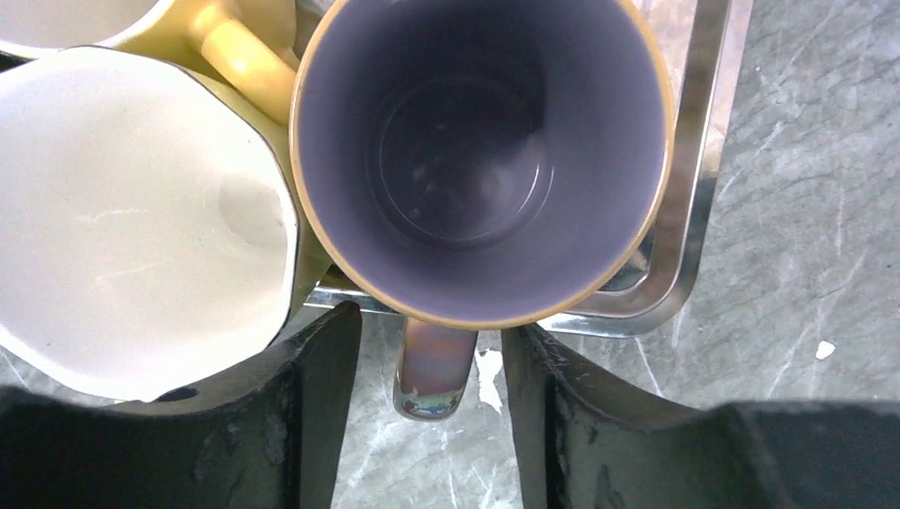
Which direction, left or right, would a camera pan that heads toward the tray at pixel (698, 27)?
right
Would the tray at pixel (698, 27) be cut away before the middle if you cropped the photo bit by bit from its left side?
no
